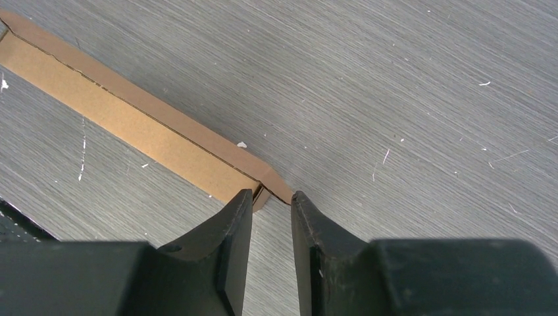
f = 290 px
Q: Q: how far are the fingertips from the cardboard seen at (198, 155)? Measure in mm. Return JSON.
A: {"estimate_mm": 49}
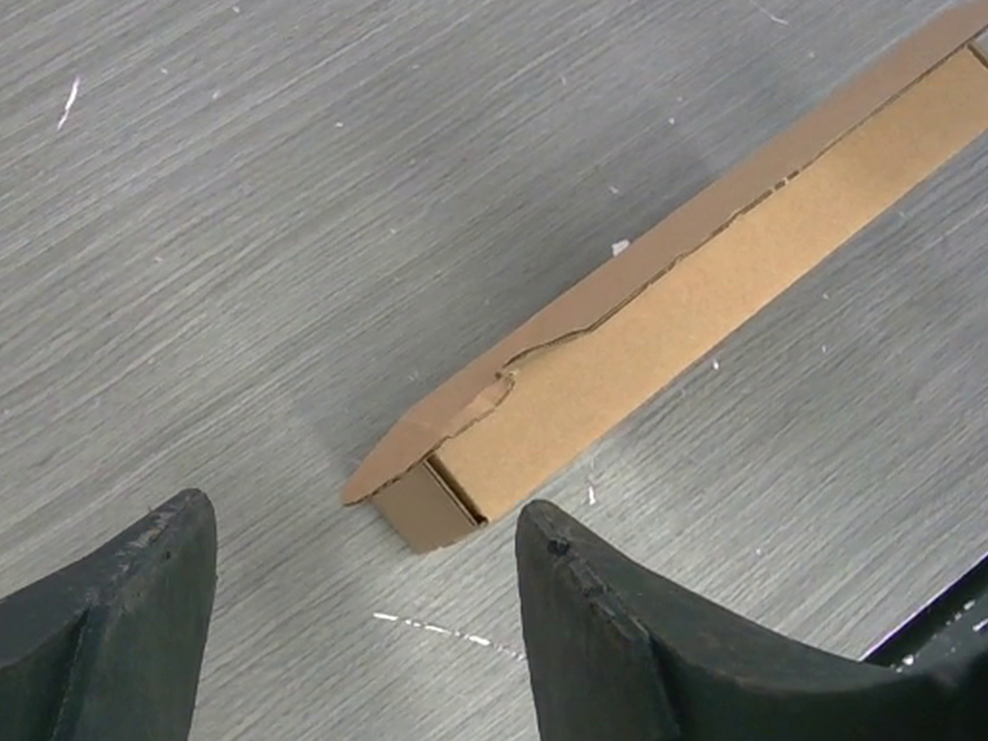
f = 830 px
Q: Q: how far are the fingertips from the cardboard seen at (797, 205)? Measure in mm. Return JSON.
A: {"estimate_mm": 144}
